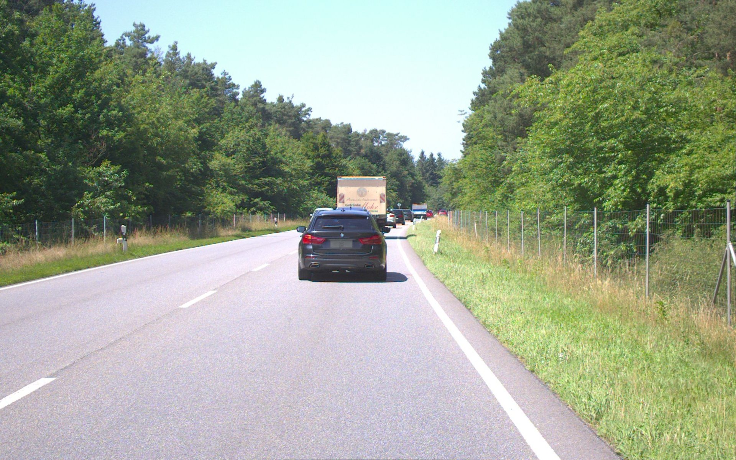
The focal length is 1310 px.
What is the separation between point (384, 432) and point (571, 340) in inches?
190

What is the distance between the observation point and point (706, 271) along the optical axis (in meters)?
23.9

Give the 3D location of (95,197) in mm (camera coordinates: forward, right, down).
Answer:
(55411, -11380, -1175)

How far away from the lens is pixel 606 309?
61.6ft

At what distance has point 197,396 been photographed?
10.5m

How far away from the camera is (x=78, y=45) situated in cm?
6157

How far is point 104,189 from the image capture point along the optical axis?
57.0 metres

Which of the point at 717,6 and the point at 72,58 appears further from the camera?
the point at 72,58

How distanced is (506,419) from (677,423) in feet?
4.58

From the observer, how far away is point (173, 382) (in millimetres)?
11409

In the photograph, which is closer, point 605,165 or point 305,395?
point 305,395

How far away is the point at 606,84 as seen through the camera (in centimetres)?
3756

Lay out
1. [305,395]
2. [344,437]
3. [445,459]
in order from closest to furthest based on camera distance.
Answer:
[445,459], [344,437], [305,395]

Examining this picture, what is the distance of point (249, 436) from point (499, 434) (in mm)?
1705

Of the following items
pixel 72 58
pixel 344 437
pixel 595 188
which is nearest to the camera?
pixel 344 437

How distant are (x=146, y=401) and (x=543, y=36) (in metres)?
71.0

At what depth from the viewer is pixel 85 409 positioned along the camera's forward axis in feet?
32.3

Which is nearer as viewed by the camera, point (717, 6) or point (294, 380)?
point (294, 380)

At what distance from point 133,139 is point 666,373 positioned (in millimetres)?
53290

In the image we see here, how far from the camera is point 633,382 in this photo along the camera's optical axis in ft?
35.4

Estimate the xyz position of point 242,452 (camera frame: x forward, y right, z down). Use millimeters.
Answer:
(8257, -777, 1416)

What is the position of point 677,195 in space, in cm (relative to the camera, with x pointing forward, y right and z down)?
(3727, 884, -84)

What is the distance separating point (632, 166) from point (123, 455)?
106 feet
